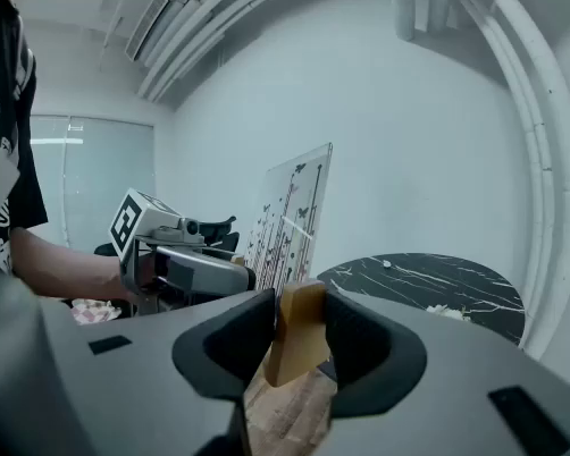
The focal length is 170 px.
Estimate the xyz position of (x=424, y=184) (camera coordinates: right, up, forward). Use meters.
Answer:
(0.713, 0.213, 0.698)

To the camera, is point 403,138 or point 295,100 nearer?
point 403,138

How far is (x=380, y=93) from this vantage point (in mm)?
699

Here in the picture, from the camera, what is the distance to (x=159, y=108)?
1.691 m

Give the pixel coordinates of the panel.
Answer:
(293,214)

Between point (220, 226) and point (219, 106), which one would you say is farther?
point (219, 106)

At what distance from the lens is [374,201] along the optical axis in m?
0.866

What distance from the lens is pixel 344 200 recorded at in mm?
960

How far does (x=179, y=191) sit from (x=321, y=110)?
6.663 feet

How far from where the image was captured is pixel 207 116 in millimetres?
1544

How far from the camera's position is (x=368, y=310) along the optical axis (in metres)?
0.071

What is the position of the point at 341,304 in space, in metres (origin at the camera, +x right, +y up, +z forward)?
(0.030, -0.042, 0.087)

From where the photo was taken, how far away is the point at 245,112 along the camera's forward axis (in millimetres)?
1244

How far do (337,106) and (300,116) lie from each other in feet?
0.860

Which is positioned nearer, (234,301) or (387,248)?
(234,301)

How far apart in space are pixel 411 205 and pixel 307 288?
3.075 feet

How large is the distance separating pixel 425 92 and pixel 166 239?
119.2 cm

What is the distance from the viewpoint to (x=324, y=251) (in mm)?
1096
